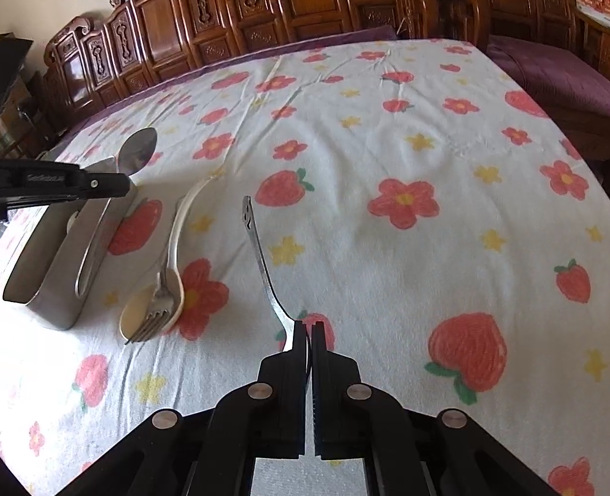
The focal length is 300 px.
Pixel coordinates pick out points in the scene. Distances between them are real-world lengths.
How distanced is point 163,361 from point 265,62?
23.03 inches

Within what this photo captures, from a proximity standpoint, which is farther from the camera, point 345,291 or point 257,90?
point 257,90

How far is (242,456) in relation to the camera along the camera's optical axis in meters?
0.054

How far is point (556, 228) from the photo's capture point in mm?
177

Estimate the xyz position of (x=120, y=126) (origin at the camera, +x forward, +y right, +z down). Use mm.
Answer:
(562, -421, -281)

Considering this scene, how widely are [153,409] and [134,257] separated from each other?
152 millimetres

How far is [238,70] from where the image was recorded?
55.0cm

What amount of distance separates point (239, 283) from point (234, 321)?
3.0 cm

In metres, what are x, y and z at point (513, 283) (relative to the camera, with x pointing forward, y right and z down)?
(0.164, 0.136, 0.022)

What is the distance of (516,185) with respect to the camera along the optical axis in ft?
0.692

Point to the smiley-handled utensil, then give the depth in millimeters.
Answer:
(255, 243), 228 millimeters

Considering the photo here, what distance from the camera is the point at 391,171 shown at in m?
0.251

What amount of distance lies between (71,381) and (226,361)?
0.540 feet

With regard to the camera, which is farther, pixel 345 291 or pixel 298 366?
pixel 345 291

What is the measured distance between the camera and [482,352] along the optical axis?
145 mm

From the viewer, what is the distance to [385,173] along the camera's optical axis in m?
0.250

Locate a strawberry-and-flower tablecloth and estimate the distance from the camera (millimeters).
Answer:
[409, 161], 255 millimeters

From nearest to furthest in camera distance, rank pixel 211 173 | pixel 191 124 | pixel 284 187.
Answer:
pixel 284 187
pixel 211 173
pixel 191 124

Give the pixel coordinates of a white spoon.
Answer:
(172, 269)

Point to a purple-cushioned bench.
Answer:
[566,82]

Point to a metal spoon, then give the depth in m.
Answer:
(140,152), 0.212 m

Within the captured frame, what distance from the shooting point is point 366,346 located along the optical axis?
0.546 ft
